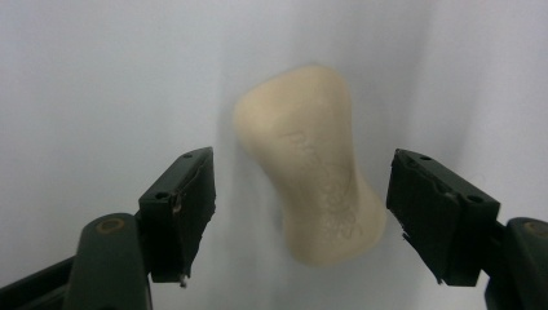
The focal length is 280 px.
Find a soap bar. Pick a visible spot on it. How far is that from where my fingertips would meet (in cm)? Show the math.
Where the fingertips would meet: at (295, 171), depth ≈ 11.2 cm
Soap bar: at (310, 163), depth ≈ 11.5 cm
Forward = object depth − fingertip depth = 11.5 − 11.2 = 0.3 cm
Right of the fingertips ≈ 0.6 cm
Down from the fingertips ≈ -0.3 cm
Distance = √(forward² + right² + down²) = √(0.3² + 0.6² + (-0.3)²) = 0.7 cm
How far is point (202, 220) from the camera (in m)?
0.086
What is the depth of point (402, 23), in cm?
13.3
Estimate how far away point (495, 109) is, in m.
0.150
